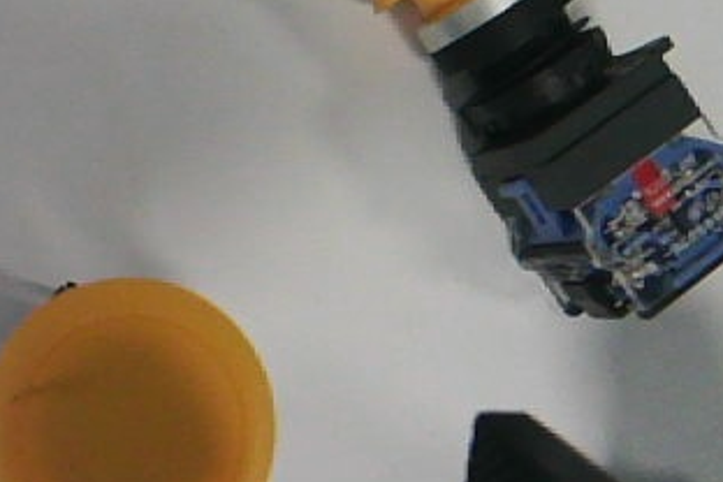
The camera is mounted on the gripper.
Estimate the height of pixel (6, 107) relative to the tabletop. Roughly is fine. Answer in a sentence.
Relative to the tabletop, the height of pixel (6, 107) is 0mm.
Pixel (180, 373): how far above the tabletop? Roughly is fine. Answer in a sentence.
Measured up from the tabletop, pixel (180, 373) is at 77mm.
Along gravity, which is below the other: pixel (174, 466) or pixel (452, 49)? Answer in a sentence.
The one that's lower is pixel (452, 49).
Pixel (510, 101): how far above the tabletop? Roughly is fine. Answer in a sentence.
Measured up from the tabletop, pixel (510, 101) is at 27mm.
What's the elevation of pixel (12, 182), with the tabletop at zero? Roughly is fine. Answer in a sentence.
Pixel (12, 182) is 0mm above the tabletop.
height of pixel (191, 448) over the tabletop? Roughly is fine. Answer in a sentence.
Relative to the tabletop, the height of pixel (191, 448) is 78mm.
